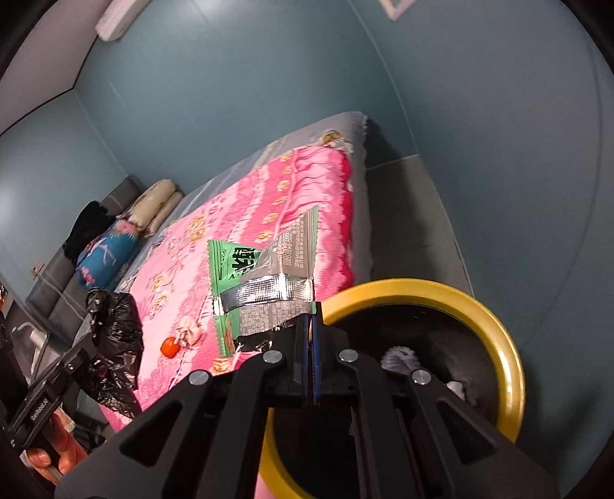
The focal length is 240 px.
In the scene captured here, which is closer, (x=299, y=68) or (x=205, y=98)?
(x=299, y=68)

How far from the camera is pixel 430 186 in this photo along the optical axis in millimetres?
1190

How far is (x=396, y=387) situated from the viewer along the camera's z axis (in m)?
0.07

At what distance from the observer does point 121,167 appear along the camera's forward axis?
1.99 meters

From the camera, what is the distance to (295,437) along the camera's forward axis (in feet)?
0.70

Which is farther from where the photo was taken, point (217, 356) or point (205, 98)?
point (205, 98)

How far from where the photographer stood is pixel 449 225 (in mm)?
940

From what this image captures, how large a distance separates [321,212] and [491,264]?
44.6cm

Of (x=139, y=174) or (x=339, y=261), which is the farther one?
(x=139, y=174)

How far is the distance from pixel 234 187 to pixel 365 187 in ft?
1.91

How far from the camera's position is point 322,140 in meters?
0.89

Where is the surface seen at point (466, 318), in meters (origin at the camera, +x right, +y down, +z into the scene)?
(0.157, 0.070, 0.190)

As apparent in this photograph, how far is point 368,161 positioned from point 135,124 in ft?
7.27

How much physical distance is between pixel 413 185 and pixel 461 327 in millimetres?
1266

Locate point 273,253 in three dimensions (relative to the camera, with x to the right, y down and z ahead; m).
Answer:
(-0.018, 0.002, 0.120)

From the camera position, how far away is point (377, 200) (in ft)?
4.39

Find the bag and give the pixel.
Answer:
(115, 330)

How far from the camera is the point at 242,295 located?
0.388ft

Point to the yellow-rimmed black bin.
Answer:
[510, 369]
